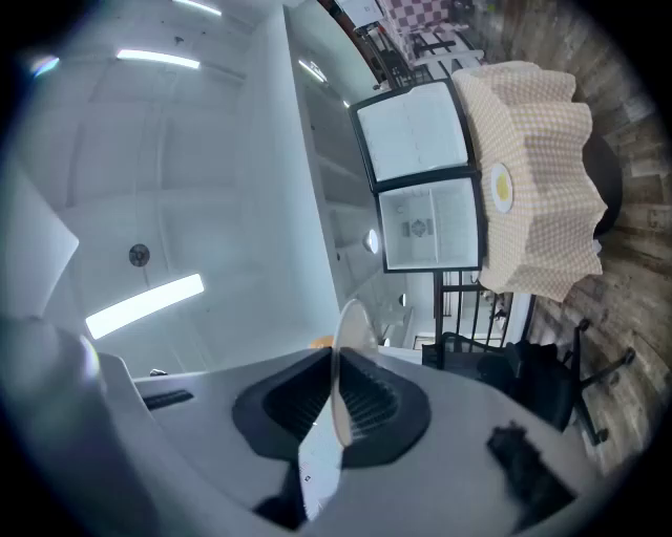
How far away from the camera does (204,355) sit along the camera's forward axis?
68.40 inches

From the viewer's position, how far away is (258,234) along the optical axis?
8.174 ft

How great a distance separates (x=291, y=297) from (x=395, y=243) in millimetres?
2034

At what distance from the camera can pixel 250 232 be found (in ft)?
8.47

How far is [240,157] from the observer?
7.431 feet

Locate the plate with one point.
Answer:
[343, 346]

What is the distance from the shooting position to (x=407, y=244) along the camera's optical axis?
34.73 inches

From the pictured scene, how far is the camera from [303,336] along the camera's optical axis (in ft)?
8.59

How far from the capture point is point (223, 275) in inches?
84.83

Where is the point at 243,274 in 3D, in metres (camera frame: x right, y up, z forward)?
(-1.592, -0.105, 2.438)

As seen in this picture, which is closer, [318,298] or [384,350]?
[384,350]

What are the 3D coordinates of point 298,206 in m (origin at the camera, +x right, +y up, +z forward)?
(-0.506, 0.803, 1.945)

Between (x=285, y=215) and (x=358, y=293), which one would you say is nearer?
(x=285, y=215)

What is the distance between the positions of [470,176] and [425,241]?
1.359ft

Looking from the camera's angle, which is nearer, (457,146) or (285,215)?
(457,146)

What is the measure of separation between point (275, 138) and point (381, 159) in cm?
219.5

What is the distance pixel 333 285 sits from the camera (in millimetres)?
1984

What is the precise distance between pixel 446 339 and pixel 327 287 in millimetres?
1465
